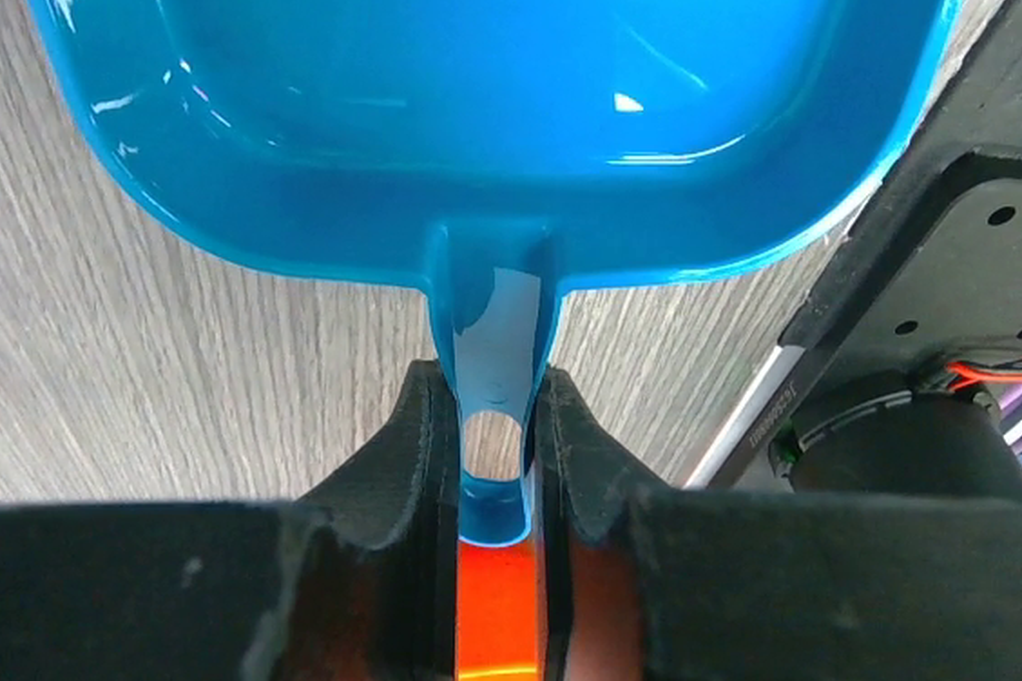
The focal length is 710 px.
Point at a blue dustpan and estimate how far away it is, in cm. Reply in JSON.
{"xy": [381, 71], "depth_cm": 11.7}
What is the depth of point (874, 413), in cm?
20.6
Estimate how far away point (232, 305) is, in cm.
17.2
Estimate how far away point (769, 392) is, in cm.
22.6
